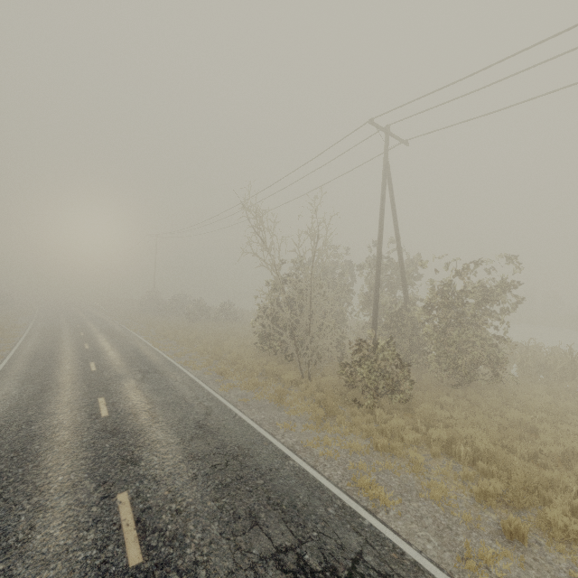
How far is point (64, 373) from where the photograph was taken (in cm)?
1312

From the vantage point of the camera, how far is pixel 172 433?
799 cm

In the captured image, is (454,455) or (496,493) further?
(454,455)

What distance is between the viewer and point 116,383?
1190 centimetres

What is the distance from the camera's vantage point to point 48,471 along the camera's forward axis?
626 centimetres

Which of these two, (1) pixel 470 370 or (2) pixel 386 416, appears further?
(1) pixel 470 370

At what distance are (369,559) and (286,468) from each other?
257 centimetres

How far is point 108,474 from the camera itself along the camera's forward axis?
618 cm

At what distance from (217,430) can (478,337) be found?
10.5m

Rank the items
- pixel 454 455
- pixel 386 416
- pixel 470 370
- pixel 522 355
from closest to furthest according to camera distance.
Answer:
pixel 454 455
pixel 386 416
pixel 470 370
pixel 522 355

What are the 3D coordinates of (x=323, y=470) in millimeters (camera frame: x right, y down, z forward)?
(820, 4292, 6816)

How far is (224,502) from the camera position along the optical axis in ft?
17.9

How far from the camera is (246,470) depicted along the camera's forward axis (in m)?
6.46

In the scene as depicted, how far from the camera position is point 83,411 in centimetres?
923

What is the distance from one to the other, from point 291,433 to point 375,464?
8.22ft

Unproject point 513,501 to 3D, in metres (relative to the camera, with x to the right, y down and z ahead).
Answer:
(4.55, 4.31, 5.86)

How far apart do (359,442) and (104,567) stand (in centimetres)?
619

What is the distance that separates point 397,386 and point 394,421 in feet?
7.01

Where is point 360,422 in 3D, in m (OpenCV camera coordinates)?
(2.17, 4.03, 8.75)

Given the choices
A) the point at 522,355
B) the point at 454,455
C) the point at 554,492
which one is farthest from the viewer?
the point at 522,355

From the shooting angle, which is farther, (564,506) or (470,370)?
(470,370)

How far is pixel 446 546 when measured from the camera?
4.89 metres
